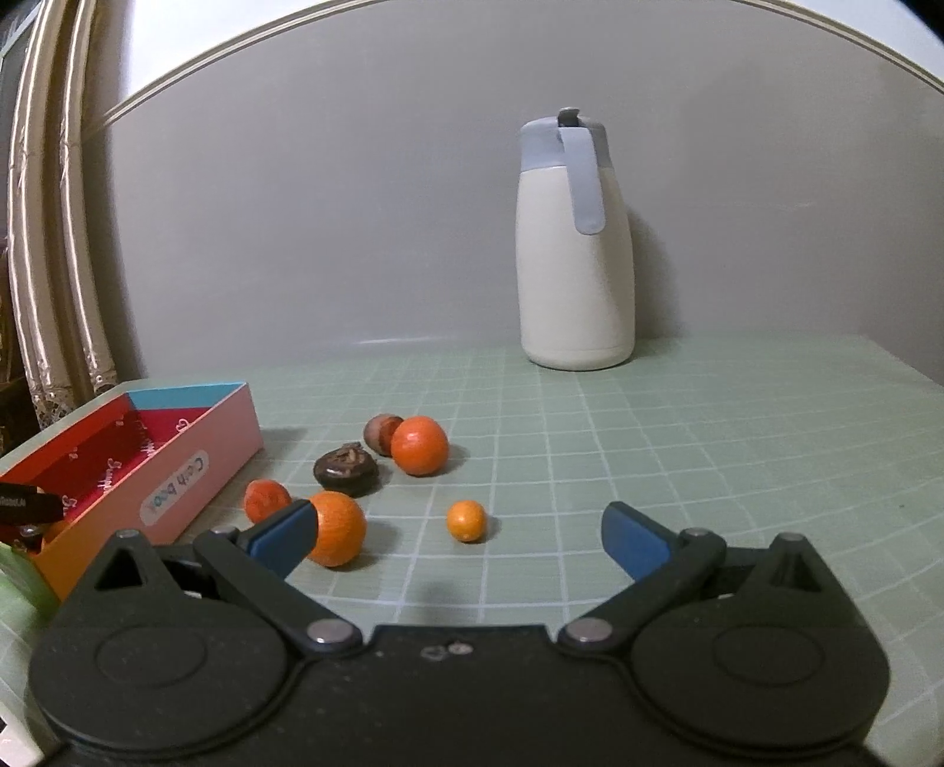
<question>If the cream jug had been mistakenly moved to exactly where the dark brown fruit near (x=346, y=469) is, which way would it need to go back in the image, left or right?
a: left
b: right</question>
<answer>b</answer>
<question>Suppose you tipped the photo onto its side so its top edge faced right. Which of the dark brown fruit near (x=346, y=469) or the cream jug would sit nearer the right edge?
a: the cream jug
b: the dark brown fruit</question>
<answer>a</answer>
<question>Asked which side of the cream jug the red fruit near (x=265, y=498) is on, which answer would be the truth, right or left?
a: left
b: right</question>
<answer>a</answer>
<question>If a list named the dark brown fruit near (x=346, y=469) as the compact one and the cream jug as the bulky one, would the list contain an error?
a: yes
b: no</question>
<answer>b</answer>
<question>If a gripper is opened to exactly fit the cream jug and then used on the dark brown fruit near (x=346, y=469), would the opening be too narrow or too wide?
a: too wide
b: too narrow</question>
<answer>a</answer>
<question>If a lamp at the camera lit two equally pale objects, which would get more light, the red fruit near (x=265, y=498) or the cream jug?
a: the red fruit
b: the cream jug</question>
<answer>a</answer>
